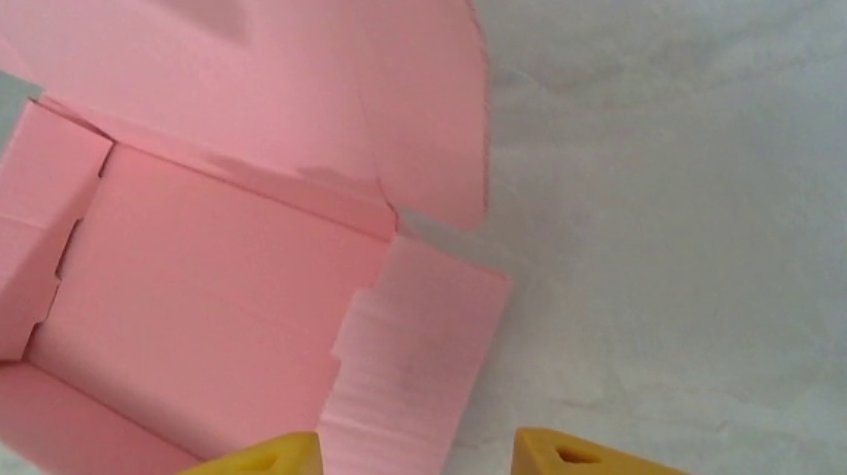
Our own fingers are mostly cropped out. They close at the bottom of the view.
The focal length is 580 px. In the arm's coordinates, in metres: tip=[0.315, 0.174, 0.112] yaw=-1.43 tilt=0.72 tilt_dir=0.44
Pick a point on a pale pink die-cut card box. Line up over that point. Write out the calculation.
Pale pink die-cut card box: pixel (185, 283)
Where the gripper would land: (489, 418)
Gap right in the image: about -0.117 m
Gap up in the image: about 0.050 m
Image right, in the arm's axes = (cos(yaw), sin(yaw)) = (cos(-1.43), sin(-1.43)) = (0.140, -0.990)
Image up, in the arm's axes = (-sin(yaw), cos(yaw)) = (0.990, 0.140)
Move = gap right * image right + gap up * image up = -0.117 * (0.140, -0.990) + 0.050 * (0.990, 0.140) = (0.033, 0.123) m
New position = tip + move = (0.315, 0.174) + (0.033, 0.123) = (0.348, 0.297) m
Length of the move = sqrt(0.033^2 + 0.123^2) = 0.127 m
Lined up before the move (within 0.02 m)? 0.127 >= 0.02, so no
